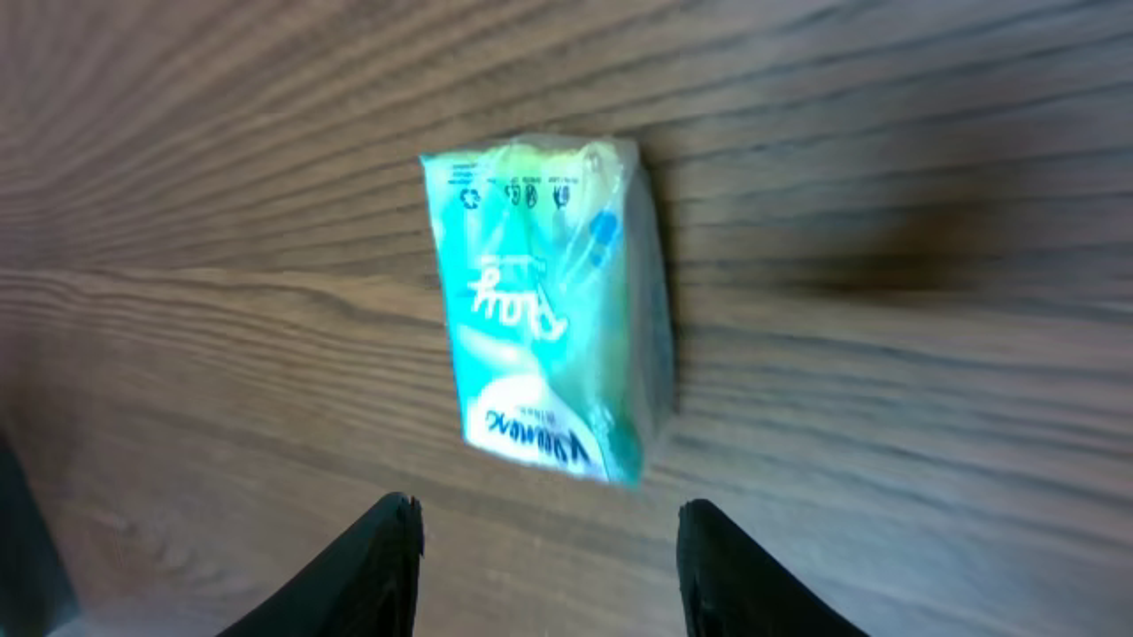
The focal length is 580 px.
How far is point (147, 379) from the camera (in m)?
0.28
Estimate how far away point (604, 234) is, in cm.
10.7
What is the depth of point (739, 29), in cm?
11.2
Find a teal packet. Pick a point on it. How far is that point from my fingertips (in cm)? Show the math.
Where the fingertips would meet: at (560, 527), depth ~ 9.5 cm
Teal packet: at (540, 204), depth ~ 11.0 cm
Forward = object depth - fingertip depth = 11.0 - 9.5 = 1.5 cm
Right of the fingertips ~ -0.4 cm
Down from the fingertips ~ -5.6 cm
Straight-line distance = sqrt(forward**2 + right**2 + down**2) = sqrt(1.5**2 + (-0.4)**2 + (-5.6)**2) = 5.8 cm
